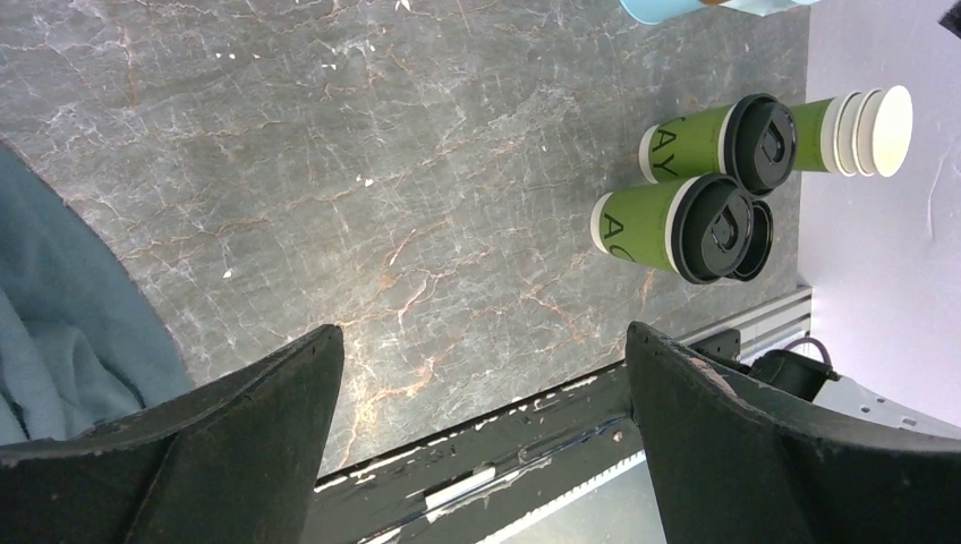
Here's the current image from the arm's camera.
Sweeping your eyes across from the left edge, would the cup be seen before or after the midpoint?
after
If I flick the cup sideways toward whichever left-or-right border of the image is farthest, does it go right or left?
left
